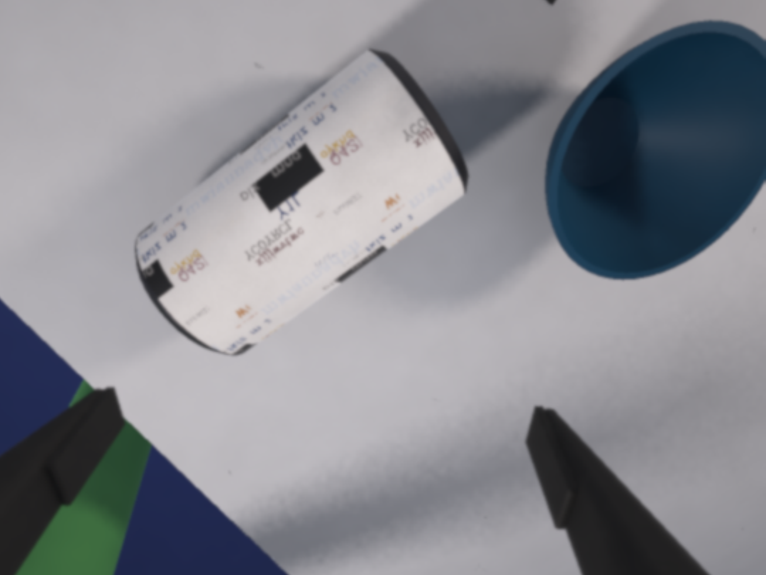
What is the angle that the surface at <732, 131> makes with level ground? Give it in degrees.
61
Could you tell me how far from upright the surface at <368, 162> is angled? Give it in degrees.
73
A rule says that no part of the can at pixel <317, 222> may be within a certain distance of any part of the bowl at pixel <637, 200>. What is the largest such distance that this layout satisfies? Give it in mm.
33
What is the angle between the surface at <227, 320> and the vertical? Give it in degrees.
80
